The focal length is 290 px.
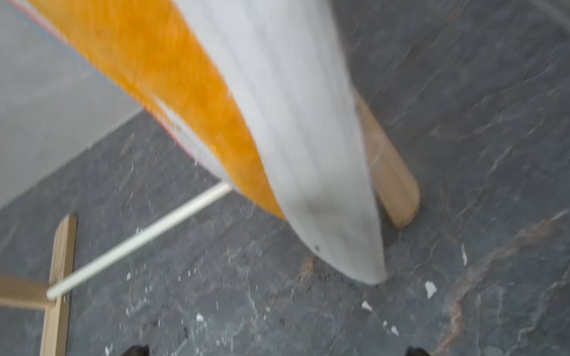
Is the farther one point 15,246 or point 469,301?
point 15,246

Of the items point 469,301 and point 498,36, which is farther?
point 498,36

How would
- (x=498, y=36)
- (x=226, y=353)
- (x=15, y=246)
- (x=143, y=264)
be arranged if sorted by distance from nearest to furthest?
1. (x=226, y=353)
2. (x=498, y=36)
3. (x=143, y=264)
4. (x=15, y=246)

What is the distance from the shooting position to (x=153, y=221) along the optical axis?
1.215ft

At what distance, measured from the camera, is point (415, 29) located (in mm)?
322

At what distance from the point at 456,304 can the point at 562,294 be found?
6.0 centimetres

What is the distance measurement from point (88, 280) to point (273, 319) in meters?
0.28

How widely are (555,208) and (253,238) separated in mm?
242

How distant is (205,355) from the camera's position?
26.5 centimetres

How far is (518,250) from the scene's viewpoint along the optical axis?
204 mm

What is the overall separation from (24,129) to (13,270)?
8.52 inches

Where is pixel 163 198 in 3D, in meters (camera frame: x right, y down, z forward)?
(-0.159, 0.026, 0.380)

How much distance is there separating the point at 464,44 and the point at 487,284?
20.9 cm

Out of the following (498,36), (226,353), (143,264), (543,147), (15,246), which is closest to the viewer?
(543,147)

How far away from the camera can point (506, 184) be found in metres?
0.22

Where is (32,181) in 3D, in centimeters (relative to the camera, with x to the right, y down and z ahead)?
(-47.3, 0.7, 54.1)

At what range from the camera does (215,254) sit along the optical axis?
308 millimetres

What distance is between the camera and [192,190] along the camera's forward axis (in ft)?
1.19

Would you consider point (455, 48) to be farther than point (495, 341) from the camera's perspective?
Yes

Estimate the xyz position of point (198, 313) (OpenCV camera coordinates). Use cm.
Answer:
(-8.7, 12.7, 28.6)

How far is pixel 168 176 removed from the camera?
393mm

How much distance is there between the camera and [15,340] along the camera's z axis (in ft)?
1.29

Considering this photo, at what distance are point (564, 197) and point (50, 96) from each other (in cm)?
61.1
